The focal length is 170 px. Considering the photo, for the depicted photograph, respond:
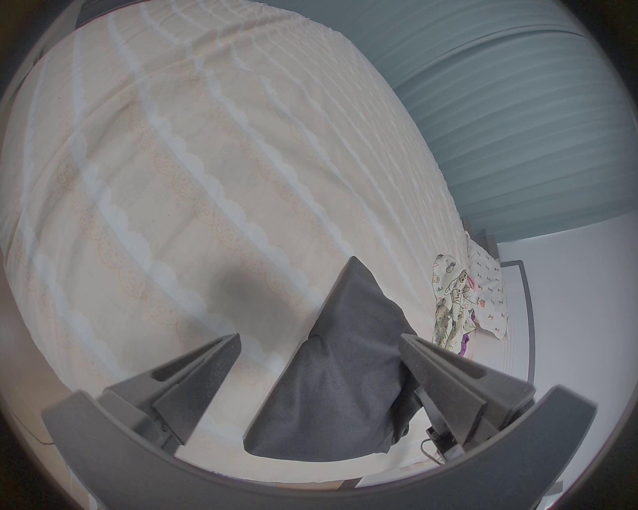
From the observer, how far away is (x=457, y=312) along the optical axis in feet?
1.23

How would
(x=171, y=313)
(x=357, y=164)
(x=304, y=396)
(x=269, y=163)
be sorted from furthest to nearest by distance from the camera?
(x=357, y=164), (x=269, y=163), (x=304, y=396), (x=171, y=313)

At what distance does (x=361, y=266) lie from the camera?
0.700 feet

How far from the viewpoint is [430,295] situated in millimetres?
390

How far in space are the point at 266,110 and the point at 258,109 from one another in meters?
0.01

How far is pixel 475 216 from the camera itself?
1249 mm

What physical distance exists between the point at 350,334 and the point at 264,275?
0.11 meters

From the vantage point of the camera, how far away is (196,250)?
115 mm

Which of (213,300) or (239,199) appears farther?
(239,199)

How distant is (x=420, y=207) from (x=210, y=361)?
53.5cm

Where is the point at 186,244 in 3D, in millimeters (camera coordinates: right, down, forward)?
(-99, -8, 110)

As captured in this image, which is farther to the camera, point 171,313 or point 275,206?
point 275,206

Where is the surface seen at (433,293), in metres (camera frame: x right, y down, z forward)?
(0.313, 0.103, 0.408)

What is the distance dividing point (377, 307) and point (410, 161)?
1.672ft

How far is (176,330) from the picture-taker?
0.315 ft

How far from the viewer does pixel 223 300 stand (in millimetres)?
122

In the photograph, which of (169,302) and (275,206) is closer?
(169,302)

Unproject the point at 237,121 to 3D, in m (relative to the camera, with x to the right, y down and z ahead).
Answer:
(-0.086, -0.143, 0.145)

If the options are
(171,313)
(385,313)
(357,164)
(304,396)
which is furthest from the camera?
(357,164)

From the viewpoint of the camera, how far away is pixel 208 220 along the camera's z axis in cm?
12.3

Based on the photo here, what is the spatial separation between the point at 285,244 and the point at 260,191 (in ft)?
0.19

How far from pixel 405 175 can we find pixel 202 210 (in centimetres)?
47.7

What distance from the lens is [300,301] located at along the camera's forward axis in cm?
16.4
